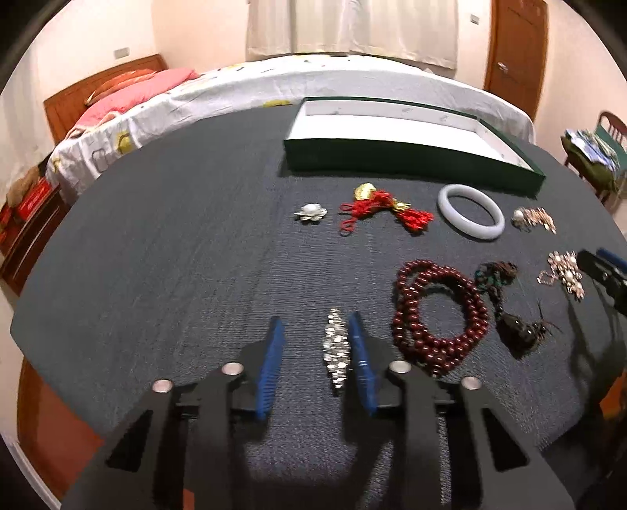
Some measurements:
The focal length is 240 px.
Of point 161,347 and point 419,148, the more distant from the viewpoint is point 419,148.
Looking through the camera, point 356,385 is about 107 millimeters away.
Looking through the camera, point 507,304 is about 126 millimeters away.
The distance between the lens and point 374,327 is 126 millimeters.
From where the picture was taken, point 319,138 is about 201 millimeters away.
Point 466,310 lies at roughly 125 millimeters from the camera.
